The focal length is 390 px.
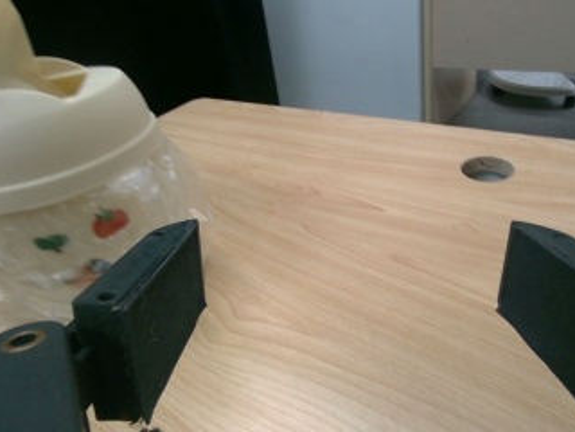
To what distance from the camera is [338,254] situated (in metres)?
0.319

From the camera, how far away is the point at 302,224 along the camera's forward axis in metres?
0.362

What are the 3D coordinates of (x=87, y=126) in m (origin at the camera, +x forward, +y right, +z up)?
(0.225, -0.111, 0.050)

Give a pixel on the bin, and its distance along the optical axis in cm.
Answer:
(53, 171), 22.2 cm

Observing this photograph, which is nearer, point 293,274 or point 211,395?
point 211,395

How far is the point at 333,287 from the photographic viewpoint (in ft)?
0.956

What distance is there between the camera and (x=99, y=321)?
0.217ft

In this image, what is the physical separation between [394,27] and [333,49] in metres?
0.311

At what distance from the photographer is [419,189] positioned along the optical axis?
367 millimetres

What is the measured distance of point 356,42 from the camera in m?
1.581

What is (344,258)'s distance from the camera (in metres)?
0.314

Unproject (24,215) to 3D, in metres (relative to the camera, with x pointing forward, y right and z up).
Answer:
(0.229, -0.146, 0.001)

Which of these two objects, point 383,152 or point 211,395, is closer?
point 211,395

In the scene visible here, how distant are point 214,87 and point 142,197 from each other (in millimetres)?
1538

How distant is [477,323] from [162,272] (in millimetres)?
224

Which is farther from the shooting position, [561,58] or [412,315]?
[561,58]

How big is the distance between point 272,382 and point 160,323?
0.182 m

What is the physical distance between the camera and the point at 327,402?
0.222 metres
